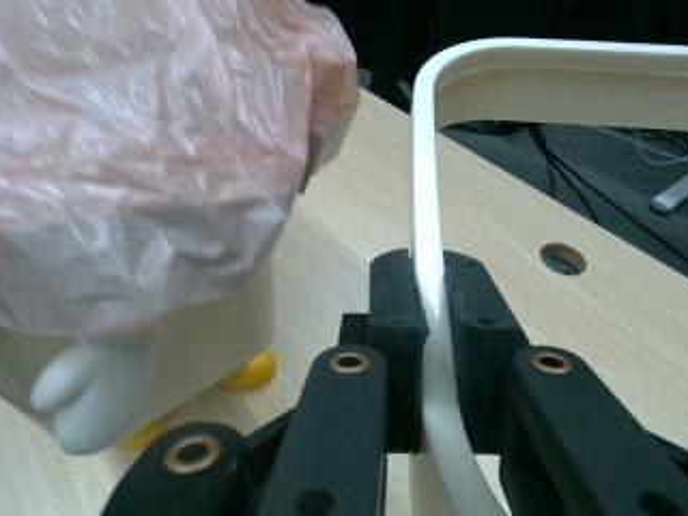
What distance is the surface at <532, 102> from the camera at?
approximately 18.5cm
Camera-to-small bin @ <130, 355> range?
approximately 16.2cm
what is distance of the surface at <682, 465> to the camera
approximately 5.4cm
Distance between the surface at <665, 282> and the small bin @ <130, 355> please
approximately 51.1cm
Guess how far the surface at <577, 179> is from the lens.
approximately 169.6cm
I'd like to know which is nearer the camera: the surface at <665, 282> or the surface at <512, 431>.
the surface at <512, 431>
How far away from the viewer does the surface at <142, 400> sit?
approximately 17.5cm
